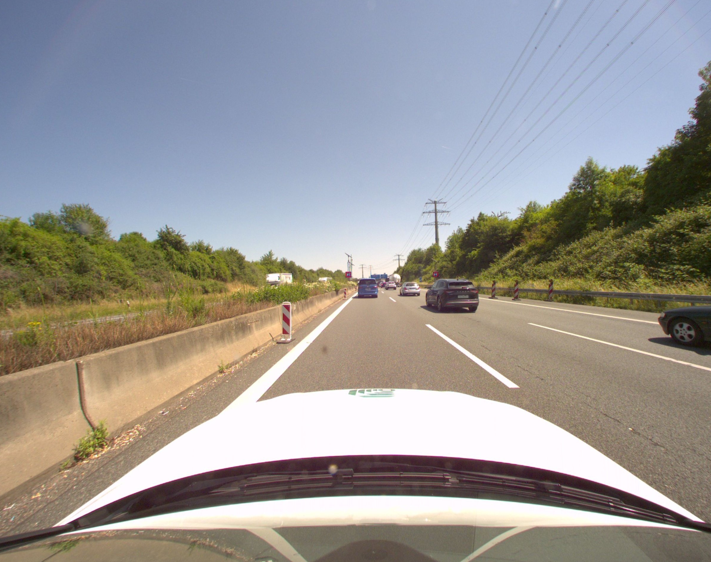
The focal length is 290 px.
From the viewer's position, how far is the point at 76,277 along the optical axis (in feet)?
86.8

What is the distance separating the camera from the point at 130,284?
104 feet

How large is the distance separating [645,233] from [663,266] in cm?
375

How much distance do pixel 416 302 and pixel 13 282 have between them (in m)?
28.9

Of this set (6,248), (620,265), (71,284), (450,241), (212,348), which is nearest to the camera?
(212,348)

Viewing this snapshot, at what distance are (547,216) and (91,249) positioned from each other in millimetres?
49672

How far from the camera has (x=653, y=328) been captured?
7972mm

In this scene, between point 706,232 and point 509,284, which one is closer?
point 706,232

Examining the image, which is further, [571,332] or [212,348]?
[571,332]

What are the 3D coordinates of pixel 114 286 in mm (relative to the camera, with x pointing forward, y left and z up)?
(29966, 23993, -562)

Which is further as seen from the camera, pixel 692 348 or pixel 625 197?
pixel 625 197

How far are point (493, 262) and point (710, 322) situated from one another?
147 feet

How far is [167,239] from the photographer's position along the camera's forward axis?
43444 millimetres

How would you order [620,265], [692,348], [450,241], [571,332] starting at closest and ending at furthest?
[692,348]
[571,332]
[620,265]
[450,241]

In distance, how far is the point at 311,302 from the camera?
13.9 metres

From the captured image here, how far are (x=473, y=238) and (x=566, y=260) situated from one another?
100 ft

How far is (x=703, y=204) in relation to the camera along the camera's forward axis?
601 inches

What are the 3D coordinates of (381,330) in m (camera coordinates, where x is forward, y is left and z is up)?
(8.94, -0.83, -1.52)

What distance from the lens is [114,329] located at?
3780mm

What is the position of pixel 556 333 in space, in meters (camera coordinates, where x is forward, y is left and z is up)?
(7.66, -5.53, -1.41)

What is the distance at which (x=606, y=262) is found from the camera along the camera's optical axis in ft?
62.4

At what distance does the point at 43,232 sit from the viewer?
2655 cm

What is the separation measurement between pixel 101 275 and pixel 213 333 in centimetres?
3226
